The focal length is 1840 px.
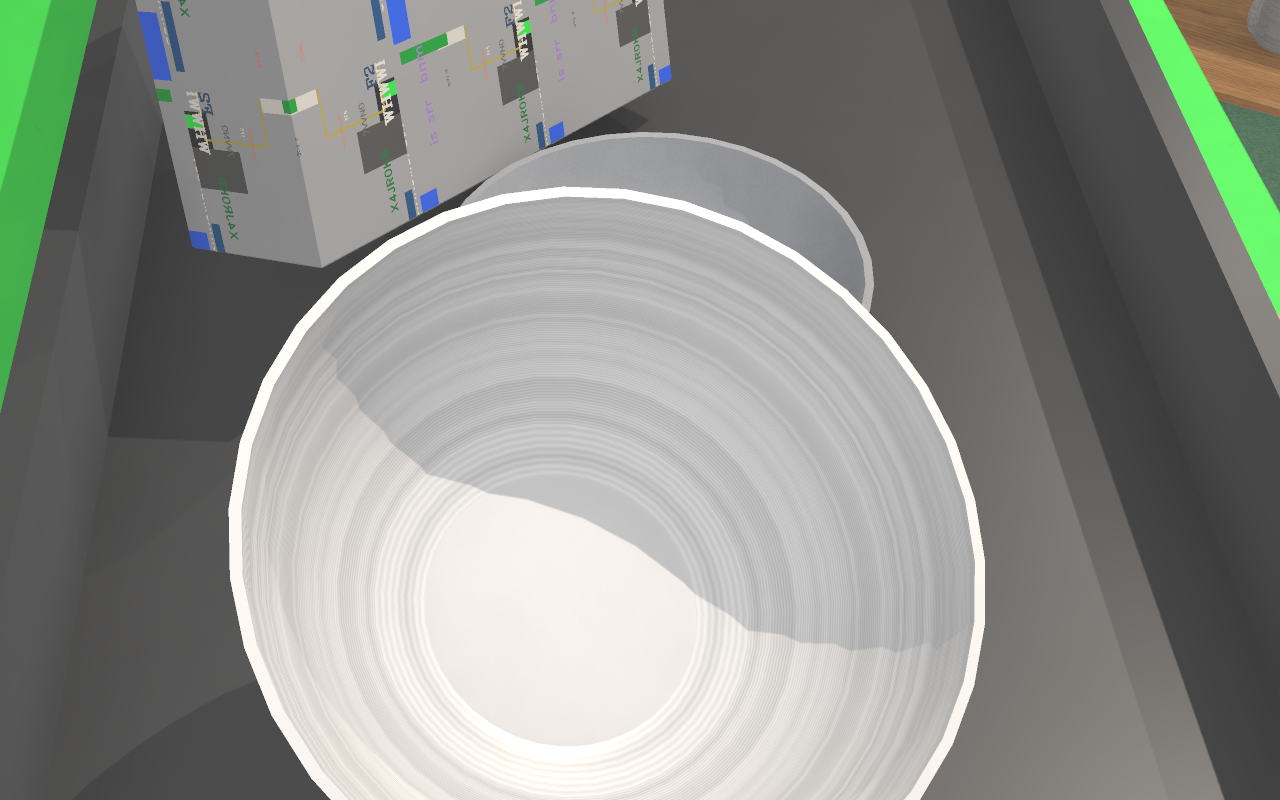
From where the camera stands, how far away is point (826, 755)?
1.657 feet

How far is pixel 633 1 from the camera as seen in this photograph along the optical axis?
0.736 metres

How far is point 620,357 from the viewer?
54.4 cm

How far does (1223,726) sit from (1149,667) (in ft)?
0.095

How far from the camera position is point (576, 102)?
2.346 feet

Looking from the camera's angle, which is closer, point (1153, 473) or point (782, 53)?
point (1153, 473)

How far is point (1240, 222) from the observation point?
29.44 inches

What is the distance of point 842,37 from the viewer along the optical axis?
0.825m

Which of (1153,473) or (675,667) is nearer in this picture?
(675,667)

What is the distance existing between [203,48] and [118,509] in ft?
0.512

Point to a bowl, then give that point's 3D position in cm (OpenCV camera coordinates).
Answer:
(603, 520), at (-1.1, 3.6, 54.6)

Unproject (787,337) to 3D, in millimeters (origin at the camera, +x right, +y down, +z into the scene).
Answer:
(43, -18, 530)

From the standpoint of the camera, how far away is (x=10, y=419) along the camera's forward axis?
0.546 metres

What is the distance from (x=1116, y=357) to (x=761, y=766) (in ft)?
0.824

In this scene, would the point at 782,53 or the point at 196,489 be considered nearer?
the point at 196,489

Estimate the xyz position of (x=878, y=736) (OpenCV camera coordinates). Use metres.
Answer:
(0.065, 0.091, 0.498)

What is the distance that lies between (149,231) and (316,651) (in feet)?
0.944

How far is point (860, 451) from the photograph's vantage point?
529mm
